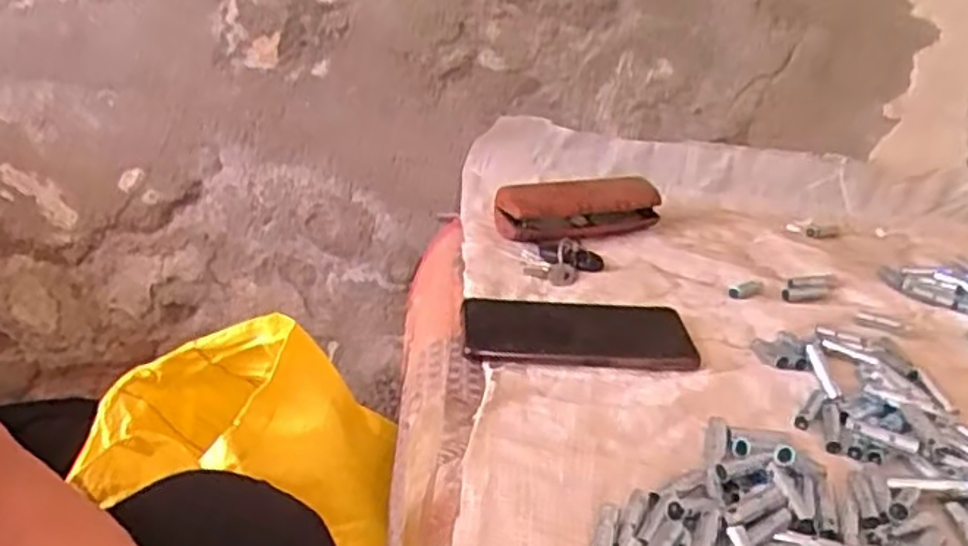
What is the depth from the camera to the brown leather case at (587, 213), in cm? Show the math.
Edges: (494, 215), (661, 202)
Actual span parallel to the image plane: about 15.9 cm
Apparent span = sqrt((661 - 494)^2 + (215 - 202)^2) = 168 px
Focal length: about 820 px
Distance from the camera = focal length * actual span / apparent span = 820 * 15.9 / 168 = 77.6 cm
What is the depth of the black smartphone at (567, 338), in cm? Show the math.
Edges: (463, 331), (693, 341)
Actual span parallel to the image plane: about 17.0 cm
Apparent span = sqrt((693 - 463)^2 + (341 - 331)^2) = 230 px
Distance from the camera = focal length * actual span / apparent span = 820 * 17.0 / 230 = 60.6 cm
